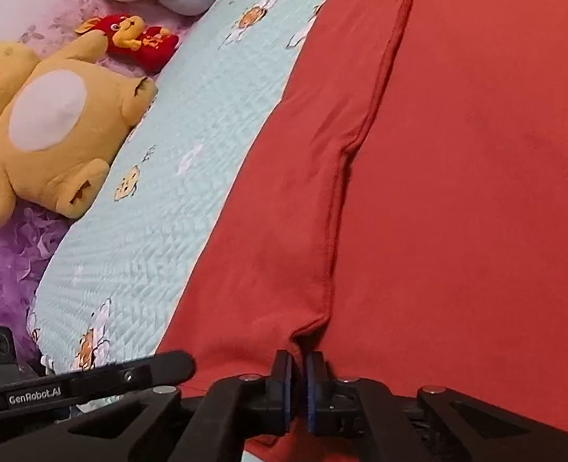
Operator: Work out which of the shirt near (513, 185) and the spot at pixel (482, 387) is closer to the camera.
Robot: The spot at pixel (482, 387) is nearer the lens.
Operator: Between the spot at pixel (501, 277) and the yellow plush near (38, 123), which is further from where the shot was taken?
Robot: The yellow plush near (38, 123).
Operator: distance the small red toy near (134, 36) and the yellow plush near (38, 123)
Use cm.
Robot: Estimated: 50.4 centimeters.
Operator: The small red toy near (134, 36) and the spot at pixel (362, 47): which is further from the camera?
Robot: The small red toy near (134, 36) lies farther out.
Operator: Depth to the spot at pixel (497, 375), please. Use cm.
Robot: Its depth is about 10.5 centimeters.
